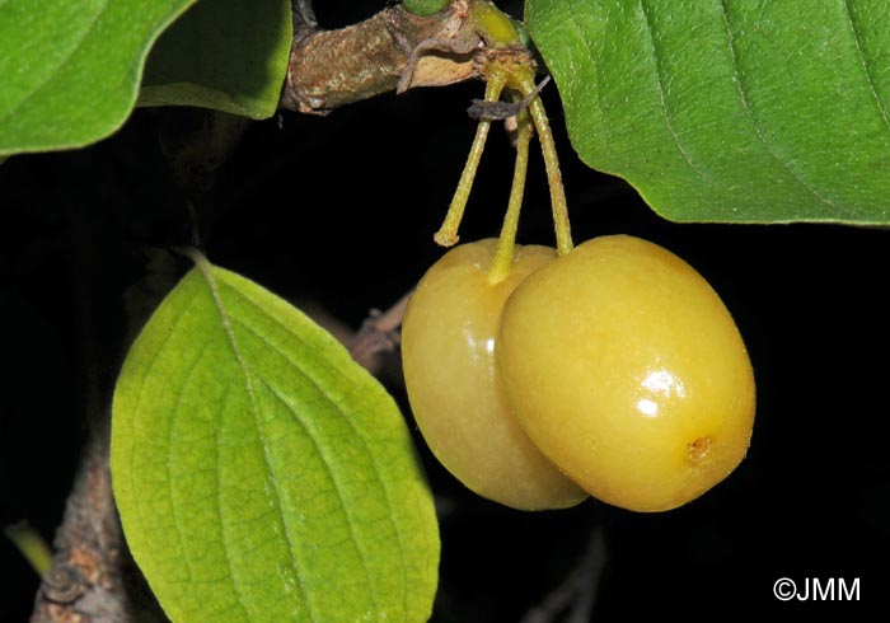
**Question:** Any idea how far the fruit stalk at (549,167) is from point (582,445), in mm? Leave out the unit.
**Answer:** 17

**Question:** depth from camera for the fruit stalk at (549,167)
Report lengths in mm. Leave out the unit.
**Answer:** 112

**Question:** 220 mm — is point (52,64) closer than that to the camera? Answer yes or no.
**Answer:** Yes

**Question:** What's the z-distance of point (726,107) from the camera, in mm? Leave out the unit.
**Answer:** 107

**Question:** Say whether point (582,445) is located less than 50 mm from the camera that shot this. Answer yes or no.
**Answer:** No

